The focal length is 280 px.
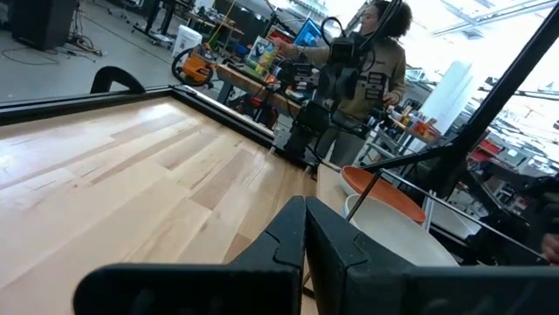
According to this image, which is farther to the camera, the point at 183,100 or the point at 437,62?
the point at 437,62

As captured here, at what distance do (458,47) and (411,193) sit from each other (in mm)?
4904

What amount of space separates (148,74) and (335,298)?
403.6 cm

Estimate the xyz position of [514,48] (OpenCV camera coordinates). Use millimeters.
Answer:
(3497, -1667, 4201)

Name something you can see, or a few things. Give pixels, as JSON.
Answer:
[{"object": "person", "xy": [367, 60]}]

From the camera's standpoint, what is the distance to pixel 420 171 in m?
0.75

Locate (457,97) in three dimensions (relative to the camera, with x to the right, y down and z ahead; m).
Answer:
(2.679, -0.944, 4.269)

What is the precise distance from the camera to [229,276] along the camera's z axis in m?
0.03

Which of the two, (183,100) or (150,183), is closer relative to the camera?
(150,183)

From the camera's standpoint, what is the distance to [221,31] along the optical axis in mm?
4903

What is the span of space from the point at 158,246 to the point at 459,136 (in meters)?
0.72

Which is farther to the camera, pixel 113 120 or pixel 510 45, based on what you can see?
pixel 510 45

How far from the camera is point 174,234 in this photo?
0.33 metres

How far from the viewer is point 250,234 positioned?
0.40 meters

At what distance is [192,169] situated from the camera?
0.48 metres

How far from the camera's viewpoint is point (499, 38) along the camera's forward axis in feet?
14.01

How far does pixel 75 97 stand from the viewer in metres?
0.47

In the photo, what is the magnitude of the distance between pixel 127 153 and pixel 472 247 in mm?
882
